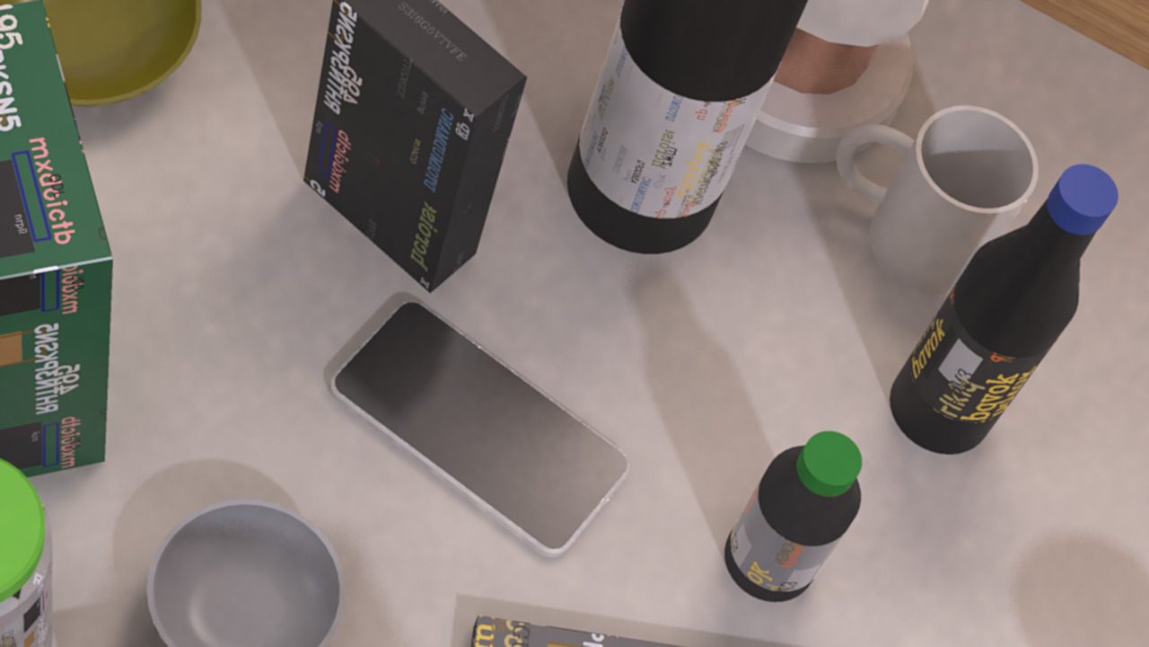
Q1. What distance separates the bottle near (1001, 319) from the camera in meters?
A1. 1.25 m

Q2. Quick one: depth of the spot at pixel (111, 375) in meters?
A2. 1.30 m

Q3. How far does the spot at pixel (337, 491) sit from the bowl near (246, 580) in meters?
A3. 0.07 m

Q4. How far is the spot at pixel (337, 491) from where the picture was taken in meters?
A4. 1.29 m

